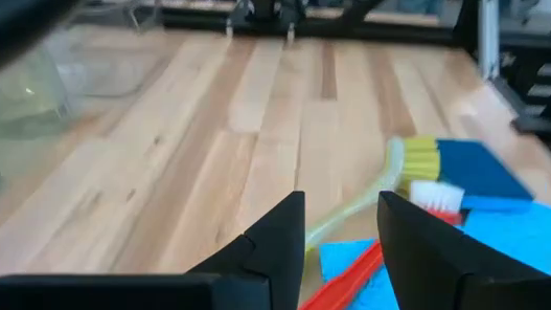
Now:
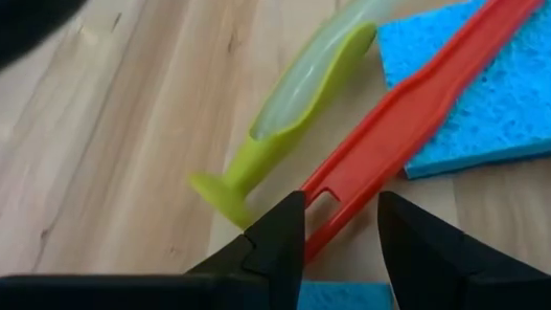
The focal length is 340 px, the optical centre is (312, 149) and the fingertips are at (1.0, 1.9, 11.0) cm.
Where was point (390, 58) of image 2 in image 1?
[325, 265]
